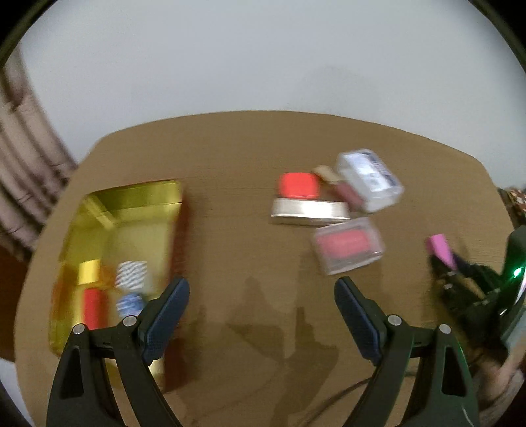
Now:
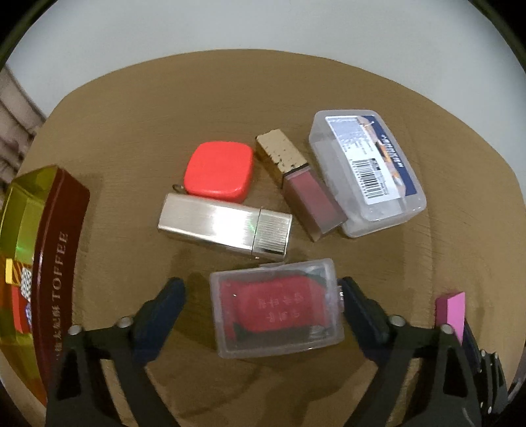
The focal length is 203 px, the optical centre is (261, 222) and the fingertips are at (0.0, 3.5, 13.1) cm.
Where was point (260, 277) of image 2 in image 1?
[338, 229]
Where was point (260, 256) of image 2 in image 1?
[335, 220]
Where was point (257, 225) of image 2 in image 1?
[330, 207]
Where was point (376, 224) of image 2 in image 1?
[380, 203]
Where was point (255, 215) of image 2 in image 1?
[327, 203]
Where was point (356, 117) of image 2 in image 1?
[359, 154]
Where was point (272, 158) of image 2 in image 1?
[324, 178]
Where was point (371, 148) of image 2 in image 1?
[371, 168]
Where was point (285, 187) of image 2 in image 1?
[335, 190]
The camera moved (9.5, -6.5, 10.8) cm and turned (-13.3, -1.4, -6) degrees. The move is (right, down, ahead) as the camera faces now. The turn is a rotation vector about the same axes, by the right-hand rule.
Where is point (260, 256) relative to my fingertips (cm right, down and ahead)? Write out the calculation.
Same point in image 1: (335, 220)
Lens distortion: too large to triangulate
Depth by eye: about 12.2 cm
Right of the camera = (x - centre x) * depth / focal length = (260 - 261) * 12.2 / 203 = -0.1 cm
Down from the camera = (y - centre y) * depth / focal length = (256 - 222) * 12.2 / 203 = 2.0 cm
From the fingertips = (right, down, depth) - fingertips = (-0.1, 2.0, 12.2) - (0.0, 3.5, 13.1) = (-0.1, -1.5, -0.9) cm
Between the fingers? maybe
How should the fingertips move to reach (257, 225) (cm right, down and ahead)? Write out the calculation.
Same point in image 1: (330, 207)
Lens distortion: small
Without the rotation = (330, 207) rotated by (13.3, 1.4, 6) degrees = (342, 166)
Disparity in x = 342 - 257 = 85 px
Pixels from centre = 342 - 261 = 81 px
Depth = (focal length * move right - pixels from centre * move ahead) / disparity = (203 * 9.5 - 81 * 10.8) / 85 = (1928.5 - 874.8) / 85 = 1053.7 / 85 = 12.4 cm
Right of the camera = (x - centre x) * depth / focal length = (257 - 261) * 12.4 / 203 = -0.2 cm
Down from the camera = (y - centre y) * depth / focal length = (225 - 222) * 12.4 / 203 = 0.2 cm
From the fingertips = (right, down, depth) - fingertips = (-0.2, 0.2, 12.4) - (0.0, 3.5, 13.1) = (-0.2, -3.3, -0.7) cm
Between the fingers? no
